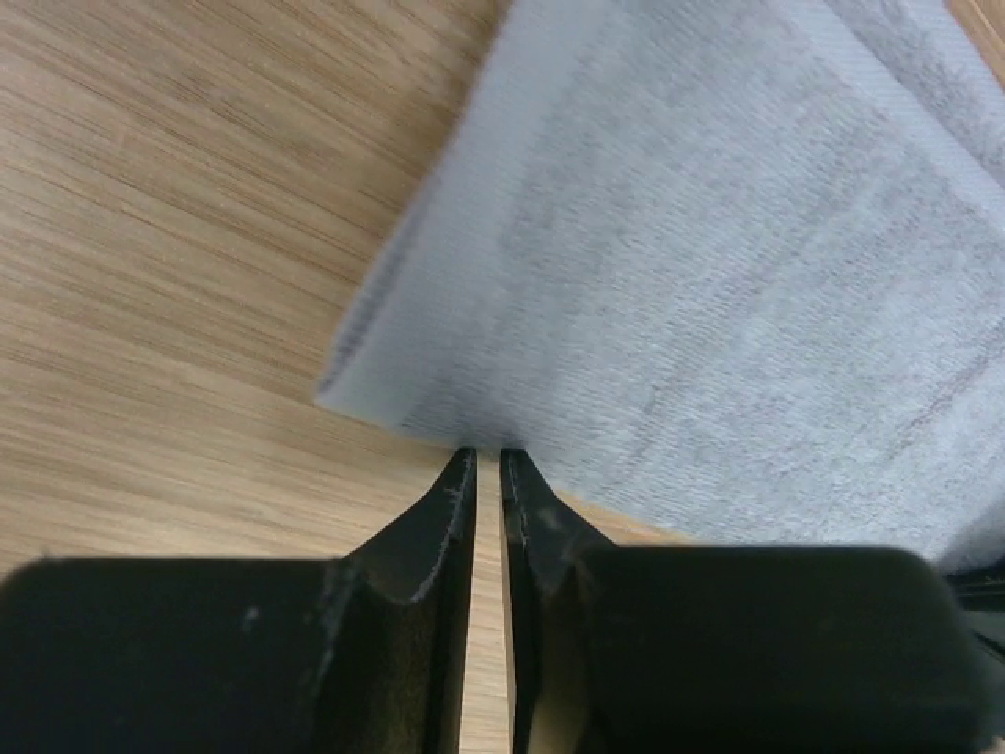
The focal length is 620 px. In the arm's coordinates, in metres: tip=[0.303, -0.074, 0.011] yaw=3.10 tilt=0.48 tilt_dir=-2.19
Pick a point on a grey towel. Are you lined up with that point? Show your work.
Grey towel: at (693, 266)
Where the gripper would land: (490, 455)
Gap right in the picture ≈ 0.046 m
Gap up in the picture ≈ 0.045 m
Picture right, in the arm's axes = (cos(yaw), sin(yaw)) = (cos(3.10), sin(3.10)) = (-0.999, 0.042)
Picture up, in the arm's axes = (-sin(yaw), cos(yaw)) = (-0.042, -0.999)
Move = gap right · picture right + gap up · picture up = 0.046 · (-0.999, 0.042) + 0.045 · (-0.042, -0.999) = (-0.048, -0.043) m
Target = tip + move = (0.303, -0.074) + (-0.048, -0.043) = (0.255, -0.117) m
Distance to move = √((-0.048)² + (-0.043)²) = 0.064 m
Lined up (within 0.02 m)? 0.064 ≥ 0.02, so no
